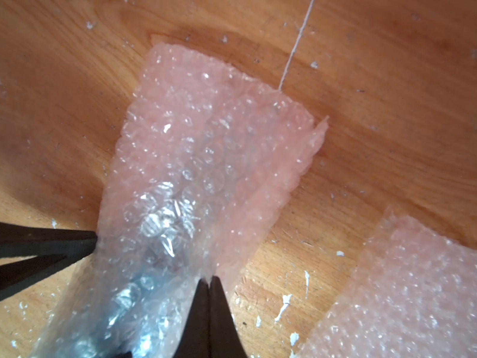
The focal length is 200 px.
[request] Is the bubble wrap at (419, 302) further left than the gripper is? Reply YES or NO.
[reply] NO
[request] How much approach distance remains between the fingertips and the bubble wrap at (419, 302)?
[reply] 0.020 m
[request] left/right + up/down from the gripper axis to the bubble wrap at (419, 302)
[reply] 0.135 m to the right; 0.039 m down
